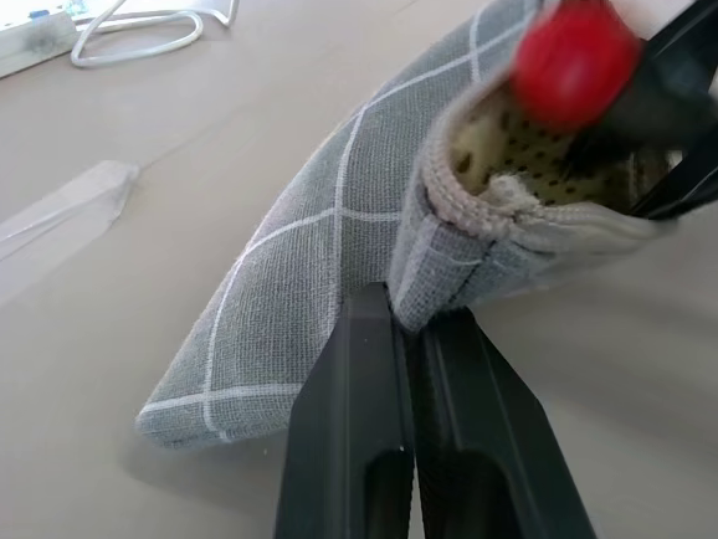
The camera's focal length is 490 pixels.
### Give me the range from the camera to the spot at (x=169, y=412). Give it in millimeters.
120 mm, roughly.

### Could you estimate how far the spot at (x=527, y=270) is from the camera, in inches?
I'd estimate 2.8 in.

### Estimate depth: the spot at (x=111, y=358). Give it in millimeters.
Close to 155 mm.

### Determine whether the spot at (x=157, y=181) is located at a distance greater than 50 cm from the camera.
no

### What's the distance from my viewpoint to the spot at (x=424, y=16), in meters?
The camera is 0.444 m from the spot at (x=424, y=16).

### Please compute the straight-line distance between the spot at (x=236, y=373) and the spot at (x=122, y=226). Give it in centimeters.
I get 13.7 cm.

